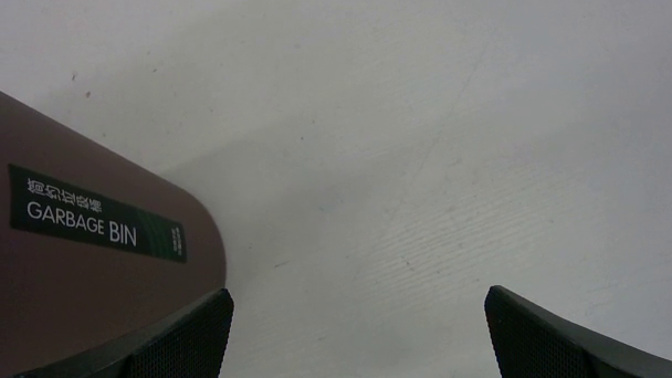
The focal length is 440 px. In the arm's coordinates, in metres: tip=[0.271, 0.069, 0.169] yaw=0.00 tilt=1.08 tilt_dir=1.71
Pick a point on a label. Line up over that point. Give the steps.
Label: at (52, 208)
Spot straight below the gripper: (418, 304)
Error right in the image ≈ -0.132 m
Error up in the image ≈ 0.035 m
Image right, in the arm's axes = (cos(yaw), sin(yaw)) = (cos(0.00), sin(0.00)) = (1.000, 0.000)
Image up, in the arm's axes = (-sin(yaw), cos(yaw)) = (0.000, 1.000)
Move = error right × image right + error up × image up = -0.132 × (1.000, 0.000) + 0.035 × (0.000, 1.000) = (-0.132, 0.035) m
Target = tip + move = (0.271, 0.069) + (-0.132, 0.035) = (0.139, 0.104) m
Length of the move = √((-0.132)² + 0.035²) = 0.137 m
Lined up before moving (within 0.02 m)? 0.137 ≥ 0.02, so no
